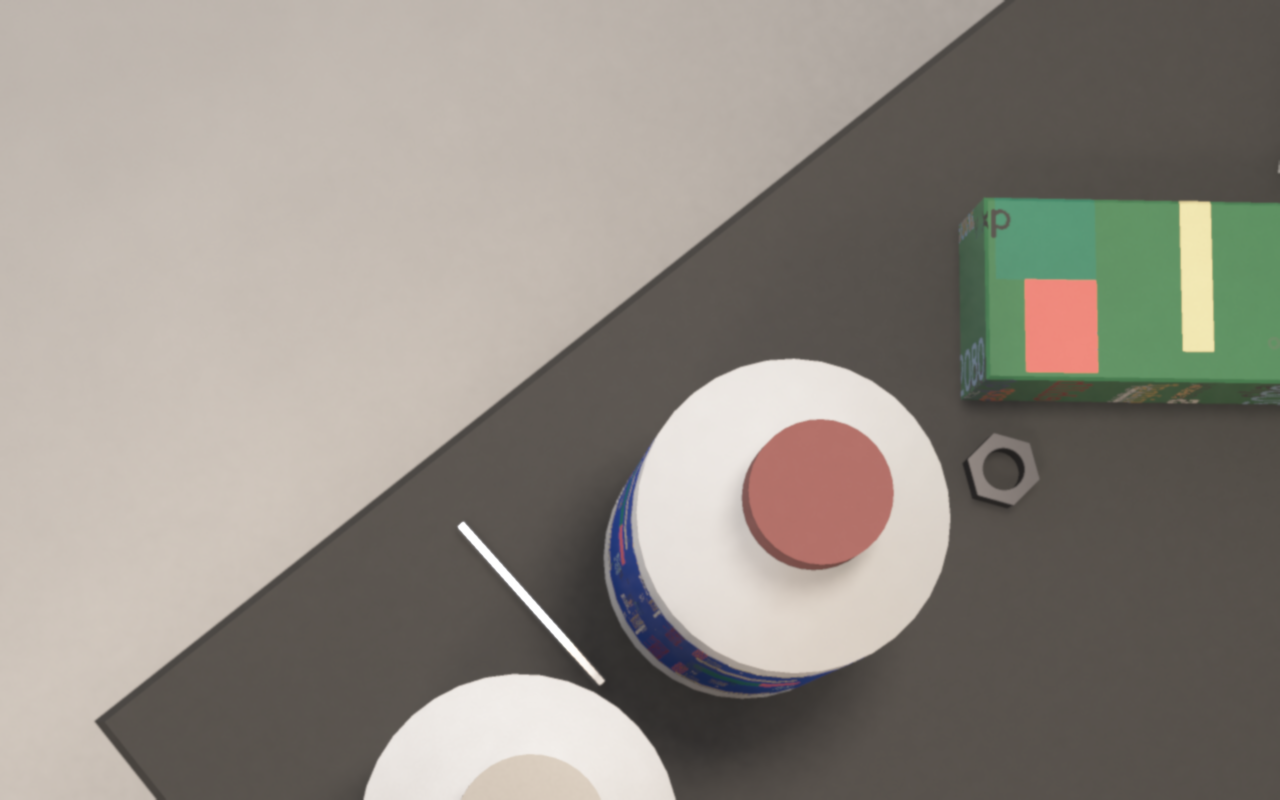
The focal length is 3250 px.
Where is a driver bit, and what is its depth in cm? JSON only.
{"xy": [531, 604], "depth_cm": 79.9}
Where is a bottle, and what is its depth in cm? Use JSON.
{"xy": [777, 530], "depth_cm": 66.4}
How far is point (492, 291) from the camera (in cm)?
173.1
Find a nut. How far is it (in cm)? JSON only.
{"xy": [1019, 458], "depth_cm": 81.1}
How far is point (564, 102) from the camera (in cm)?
174.9
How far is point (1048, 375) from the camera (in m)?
0.78
